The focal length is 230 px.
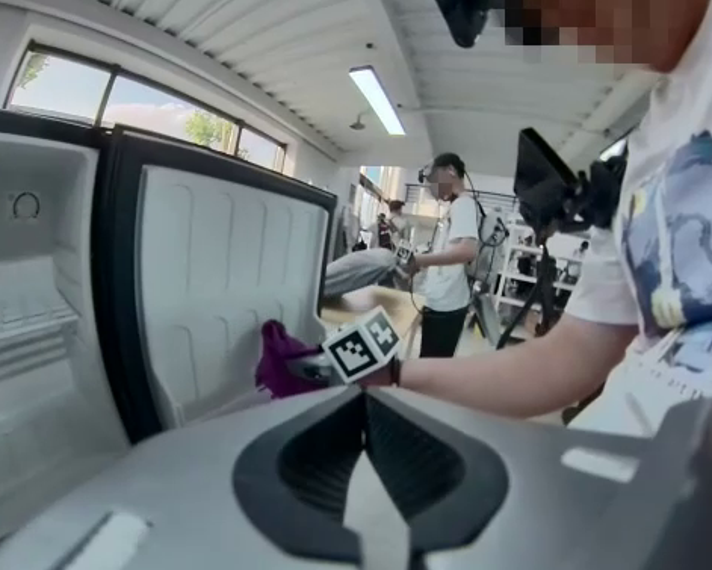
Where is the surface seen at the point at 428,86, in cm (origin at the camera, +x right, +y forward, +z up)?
(72.0, 176.9, 197.6)

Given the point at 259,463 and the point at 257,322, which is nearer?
the point at 259,463

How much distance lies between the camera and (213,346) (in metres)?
0.269

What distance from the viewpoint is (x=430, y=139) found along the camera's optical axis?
2691mm

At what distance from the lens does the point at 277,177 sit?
0.303 meters

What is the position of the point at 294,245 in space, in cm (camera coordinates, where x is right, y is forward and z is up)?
(-10.4, 37.2, 6.6)

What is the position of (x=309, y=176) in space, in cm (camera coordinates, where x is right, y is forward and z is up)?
(-76.4, 343.8, 176.6)

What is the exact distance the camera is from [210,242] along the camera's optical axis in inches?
9.36

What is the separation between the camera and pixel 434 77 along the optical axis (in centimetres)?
161.4

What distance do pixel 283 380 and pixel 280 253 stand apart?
212 millimetres

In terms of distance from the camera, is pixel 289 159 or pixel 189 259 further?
pixel 289 159

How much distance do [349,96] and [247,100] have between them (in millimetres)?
1218

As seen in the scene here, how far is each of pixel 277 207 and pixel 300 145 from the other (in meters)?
3.504

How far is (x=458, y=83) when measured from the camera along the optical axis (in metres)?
1.617

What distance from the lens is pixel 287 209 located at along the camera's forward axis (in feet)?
1.117

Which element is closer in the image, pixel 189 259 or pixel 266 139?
pixel 189 259

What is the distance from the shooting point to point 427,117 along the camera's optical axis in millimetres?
2300

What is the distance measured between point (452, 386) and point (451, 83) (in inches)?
102.10

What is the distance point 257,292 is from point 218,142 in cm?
307.0

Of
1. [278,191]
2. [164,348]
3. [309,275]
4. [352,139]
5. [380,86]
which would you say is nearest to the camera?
[164,348]

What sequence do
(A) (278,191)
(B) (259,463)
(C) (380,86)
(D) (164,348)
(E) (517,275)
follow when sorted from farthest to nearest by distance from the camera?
(E) (517,275) → (C) (380,86) → (A) (278,191) → (D) (164,348) → (B) (259,463)

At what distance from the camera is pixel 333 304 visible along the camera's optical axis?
4.221 feet

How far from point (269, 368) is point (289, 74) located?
2.850m
